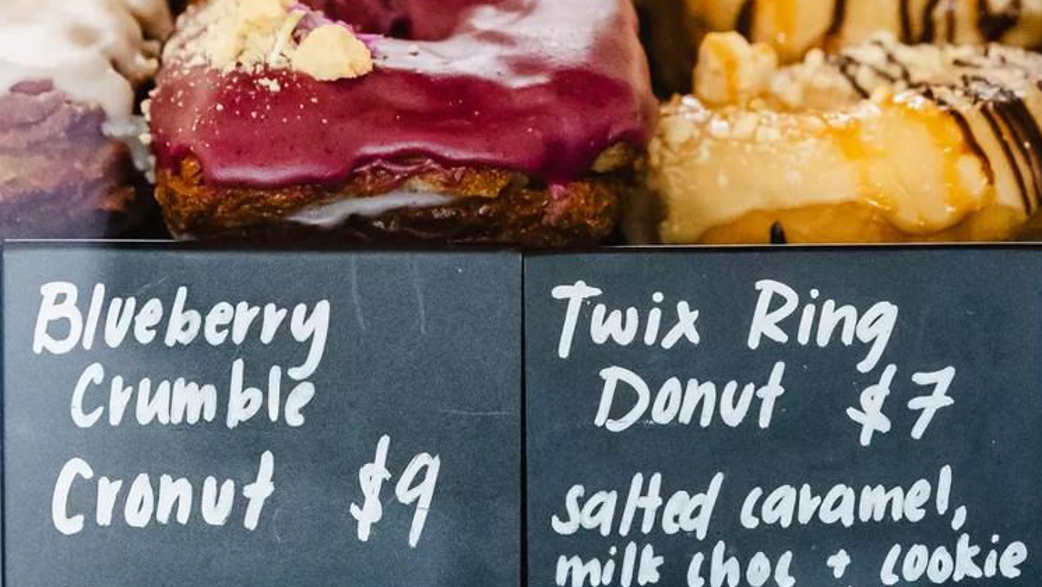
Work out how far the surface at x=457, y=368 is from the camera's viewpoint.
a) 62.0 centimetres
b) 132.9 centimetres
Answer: a
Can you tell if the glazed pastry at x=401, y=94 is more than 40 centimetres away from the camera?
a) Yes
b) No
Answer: a
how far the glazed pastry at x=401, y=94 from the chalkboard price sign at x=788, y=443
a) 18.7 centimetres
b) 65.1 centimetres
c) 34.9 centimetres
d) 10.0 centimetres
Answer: d
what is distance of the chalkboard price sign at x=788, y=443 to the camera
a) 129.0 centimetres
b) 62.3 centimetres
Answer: b
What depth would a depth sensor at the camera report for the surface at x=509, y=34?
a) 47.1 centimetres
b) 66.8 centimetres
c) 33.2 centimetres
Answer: b
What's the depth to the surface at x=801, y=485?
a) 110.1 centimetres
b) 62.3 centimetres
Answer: b
